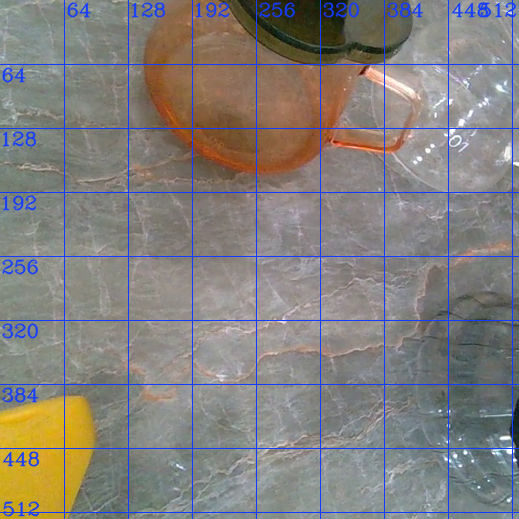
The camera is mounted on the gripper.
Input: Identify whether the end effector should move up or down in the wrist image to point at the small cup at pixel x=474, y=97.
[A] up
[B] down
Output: A
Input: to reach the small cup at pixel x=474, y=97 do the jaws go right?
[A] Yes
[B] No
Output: A
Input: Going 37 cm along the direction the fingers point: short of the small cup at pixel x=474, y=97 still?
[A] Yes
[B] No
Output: B
